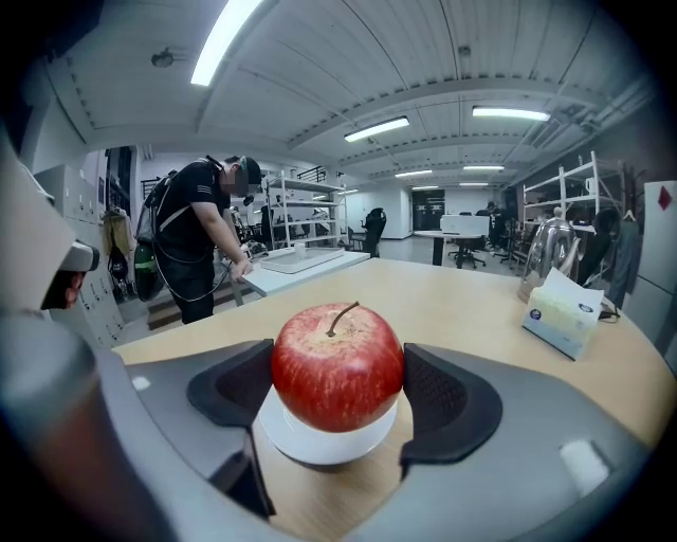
How far is the red apple near (337, 366) from where the picture was taken? Use m. Answer: 0.06m
What's the camera depth reading for the spot at pixel (278, 121)? Use m. Answer: 2.13m
Which is at a greater distance from the camera, the spot at pixel (380, 311) or the spot at pixel (323, 264)? Answer: The spot at pixel (323, 264)
The spot at pixel (408, 148) or the spot at pixel (403, 170): which one is farther away from the camera? Answer: The spot at pixel (403, 170)
Quick one: depth of the spot at pixel (461, 336)? Use m. Answer: 0.22m
